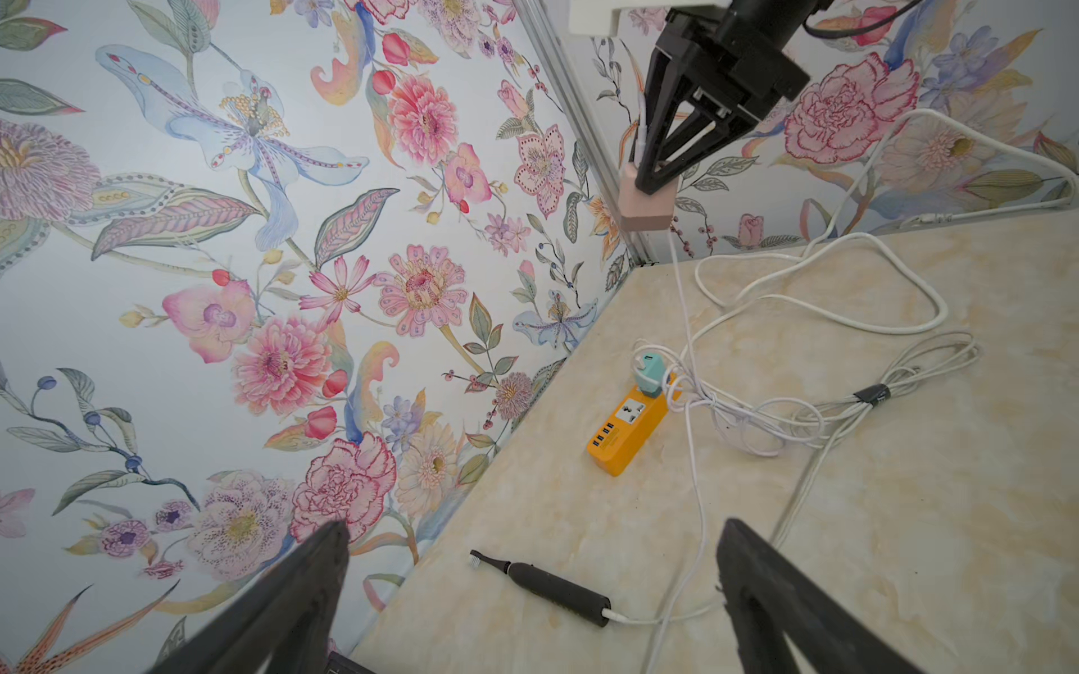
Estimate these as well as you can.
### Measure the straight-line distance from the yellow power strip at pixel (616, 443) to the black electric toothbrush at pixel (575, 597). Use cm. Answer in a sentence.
The distance is about 17.4cm.

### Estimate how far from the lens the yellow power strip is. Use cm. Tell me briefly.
Approximately 50.0cm.

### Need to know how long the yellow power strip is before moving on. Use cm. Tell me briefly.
Approximately 11.5cm.

